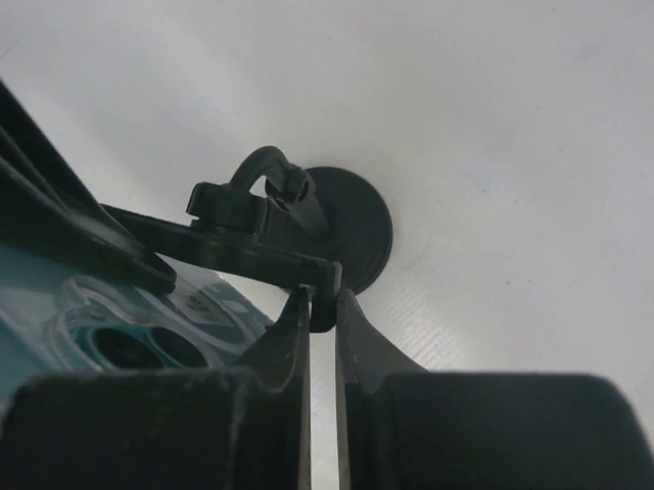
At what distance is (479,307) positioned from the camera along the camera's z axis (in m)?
0.320

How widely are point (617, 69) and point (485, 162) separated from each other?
0.132 m

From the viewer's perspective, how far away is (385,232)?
320 millimetres

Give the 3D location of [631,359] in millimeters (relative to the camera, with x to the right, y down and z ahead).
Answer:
(236, 85, 308)

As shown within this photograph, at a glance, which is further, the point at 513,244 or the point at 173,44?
the point at 173,44

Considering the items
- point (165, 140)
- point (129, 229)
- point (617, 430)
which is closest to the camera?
point (617, 430)

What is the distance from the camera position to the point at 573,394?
33 millimetres

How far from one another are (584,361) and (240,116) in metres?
0.347

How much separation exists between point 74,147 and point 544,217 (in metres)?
0.415

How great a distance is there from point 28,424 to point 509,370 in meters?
0.340

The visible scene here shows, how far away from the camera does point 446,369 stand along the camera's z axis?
31.9 centimetres

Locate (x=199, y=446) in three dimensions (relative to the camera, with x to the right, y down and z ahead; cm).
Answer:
(-1.0, 1.5, 3.0)

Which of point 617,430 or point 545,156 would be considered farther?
point 545,156

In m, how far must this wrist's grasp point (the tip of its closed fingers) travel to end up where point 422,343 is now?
0.198

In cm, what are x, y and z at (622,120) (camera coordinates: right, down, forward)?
(24.0, -10.6, 32.1)

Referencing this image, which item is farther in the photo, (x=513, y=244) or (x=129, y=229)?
(x=513, y=244)

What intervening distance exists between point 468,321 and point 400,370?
0.267 m

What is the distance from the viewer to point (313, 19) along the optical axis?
1.147 ft

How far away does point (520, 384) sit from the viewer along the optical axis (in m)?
0.033

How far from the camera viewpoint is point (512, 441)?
30 mm

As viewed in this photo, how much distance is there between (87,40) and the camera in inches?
14.43

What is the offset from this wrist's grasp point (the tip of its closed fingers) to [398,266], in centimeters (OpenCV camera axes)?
(5.9, -0.4, 17.9)

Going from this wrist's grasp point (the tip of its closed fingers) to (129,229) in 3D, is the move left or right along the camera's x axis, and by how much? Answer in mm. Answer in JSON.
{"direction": "left", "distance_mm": 68}

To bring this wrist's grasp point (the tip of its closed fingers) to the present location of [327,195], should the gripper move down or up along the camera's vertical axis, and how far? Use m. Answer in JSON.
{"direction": "up", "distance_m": 0.063}

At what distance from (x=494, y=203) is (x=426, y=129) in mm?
83

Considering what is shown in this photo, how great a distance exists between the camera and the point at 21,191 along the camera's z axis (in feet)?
0.289

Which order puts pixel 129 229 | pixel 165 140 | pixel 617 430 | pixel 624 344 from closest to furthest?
pixel 617 430
pixel 129 229
pixel 624 344
pixel 165 140
